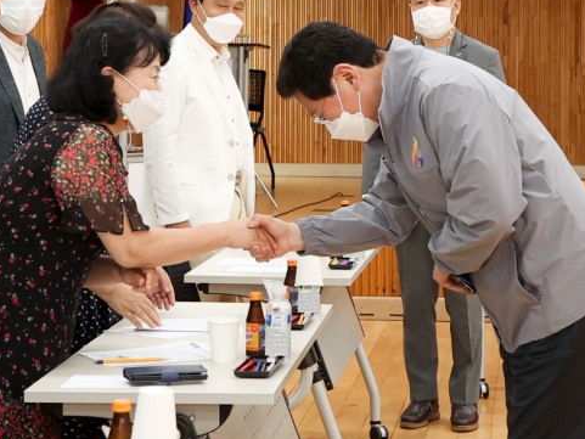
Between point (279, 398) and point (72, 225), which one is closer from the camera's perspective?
point (72, 225)

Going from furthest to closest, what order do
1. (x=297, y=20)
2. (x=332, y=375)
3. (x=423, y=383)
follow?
(x=297, y=20) > (x=423, y=383) > (x=332, y=375)

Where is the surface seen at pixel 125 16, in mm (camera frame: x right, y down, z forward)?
(-387, -472, 2917)

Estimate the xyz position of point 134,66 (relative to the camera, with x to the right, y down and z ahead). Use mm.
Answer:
(-354, -343, 2815)

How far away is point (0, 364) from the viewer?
2650 millimetres

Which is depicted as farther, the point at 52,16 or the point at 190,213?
the point at 52,16

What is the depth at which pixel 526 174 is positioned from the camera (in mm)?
2694

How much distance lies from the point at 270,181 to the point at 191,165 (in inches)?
358

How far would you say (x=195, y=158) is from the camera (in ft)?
15.6

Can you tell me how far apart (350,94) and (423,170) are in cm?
26

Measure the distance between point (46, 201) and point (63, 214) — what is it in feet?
0.18

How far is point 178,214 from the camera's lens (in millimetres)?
4516

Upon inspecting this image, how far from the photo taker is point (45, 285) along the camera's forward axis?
2.64 meters

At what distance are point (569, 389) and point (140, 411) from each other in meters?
1.18

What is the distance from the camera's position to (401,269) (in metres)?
5.28

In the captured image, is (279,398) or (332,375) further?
(332,375)

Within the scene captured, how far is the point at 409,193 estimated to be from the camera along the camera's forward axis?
2830 mm

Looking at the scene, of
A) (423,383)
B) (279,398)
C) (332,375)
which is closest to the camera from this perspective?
(279,398)

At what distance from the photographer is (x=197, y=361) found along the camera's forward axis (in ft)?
9.52

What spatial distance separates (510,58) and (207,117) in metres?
10.2

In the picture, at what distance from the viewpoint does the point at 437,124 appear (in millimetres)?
2633

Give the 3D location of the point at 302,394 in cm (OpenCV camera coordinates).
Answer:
(3, 54, 388)

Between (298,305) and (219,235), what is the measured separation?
444 mm
